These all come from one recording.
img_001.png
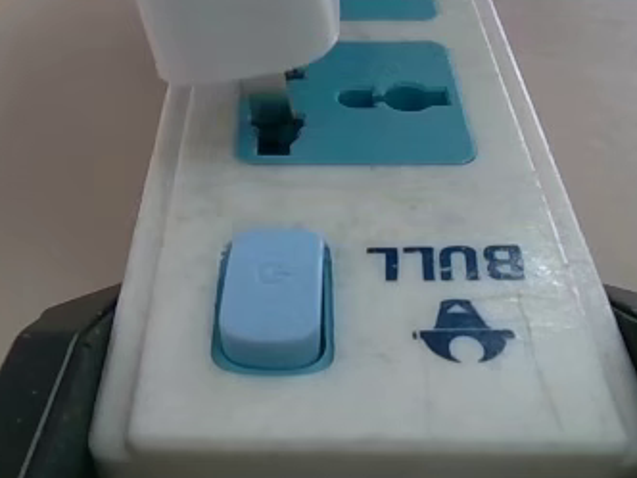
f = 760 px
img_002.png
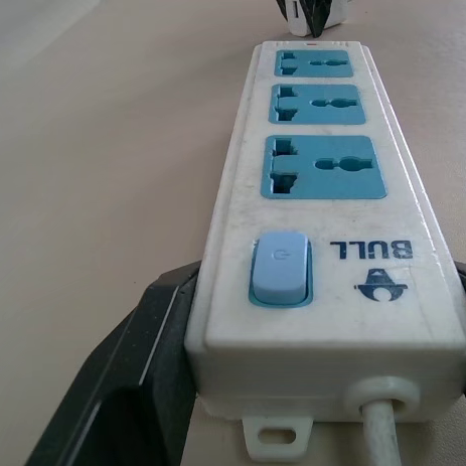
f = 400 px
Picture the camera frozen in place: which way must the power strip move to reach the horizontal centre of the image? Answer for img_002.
left

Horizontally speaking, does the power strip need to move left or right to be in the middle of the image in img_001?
left

